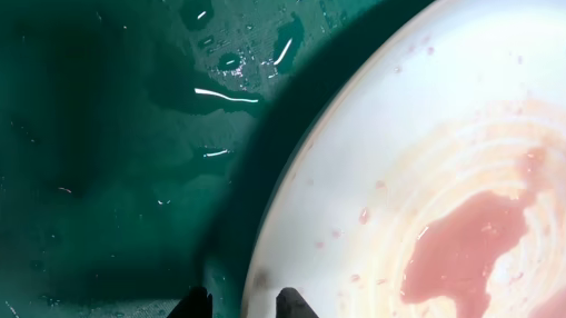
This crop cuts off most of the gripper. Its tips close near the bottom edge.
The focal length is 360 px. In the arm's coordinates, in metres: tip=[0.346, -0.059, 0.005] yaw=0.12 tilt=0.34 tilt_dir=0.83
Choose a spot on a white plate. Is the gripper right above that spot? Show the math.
White plate: pixel (470, 92)
Where the gripper would land: (232, 286)
Gap right in the image ≈ 0.075 m
Gap up in the image ≈ 0.055 m
Image right, in the arm's axes = (cos(yaw), sin(yaw)) = (cos(0.12), sin(0.12)) = (0.993, 0.120)
Image up, in the arm's axes = (-sin(yaw), cos(yaw)) = (-0.120, 0.993)
Move = gap right * image right + gap up * image up = 0.075 * (0.993, 0.120) + 0.055 * (-0.120, 0.993) = (0.068, 0.064) m
Target = tip + move = (0.346, -0.059) + (0.068, 0.064) = (0.414, 0.005) m
Distance to move = sqrt(0.068^2 + 0.064^2) = 0.093 m
Lined up (within 0.02 m)? 0.093 >= 0.02, so no
